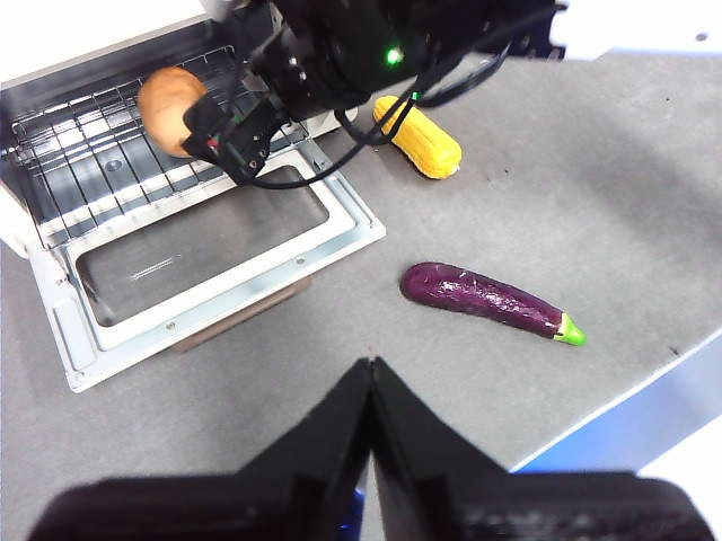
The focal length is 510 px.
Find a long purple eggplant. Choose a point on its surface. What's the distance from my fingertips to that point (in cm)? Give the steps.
Where the fingertips would meet: at (373, 394), depth ~ 12.3 cm
Long purple eggplant: at (445, 286), depth ~ 46.5 cm
Forward = object depth - fingertip depth = 46.5 - 12.3 = 34.2 cm
Right of the fingertips ~ 6.8 cm
Down from the fingertips ~ -1.5 cm
Straight-line distance = sqrt(forward**2 + right**2 + down**2) = sqrt(34.2**2 + 6.8**2 + (-1.5)**2) = 34.9 cm
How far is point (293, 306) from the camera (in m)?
0.491
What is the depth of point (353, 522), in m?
0.098
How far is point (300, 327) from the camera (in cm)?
48.0
